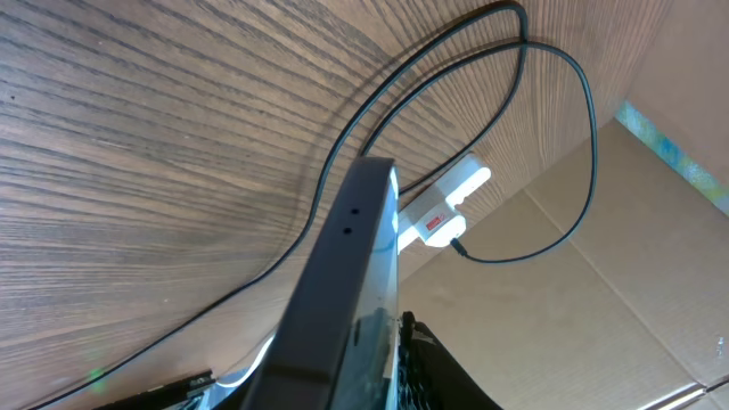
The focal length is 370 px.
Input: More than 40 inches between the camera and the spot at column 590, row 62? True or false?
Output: false
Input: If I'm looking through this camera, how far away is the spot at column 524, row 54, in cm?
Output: around 29.3 centimetres
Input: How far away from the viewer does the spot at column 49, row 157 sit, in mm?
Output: around 148 millimetres
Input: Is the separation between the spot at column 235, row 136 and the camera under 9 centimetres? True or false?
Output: false
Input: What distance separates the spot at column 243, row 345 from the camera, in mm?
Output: around 528 millimetres
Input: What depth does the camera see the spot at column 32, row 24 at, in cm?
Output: around 11.1 centimetres
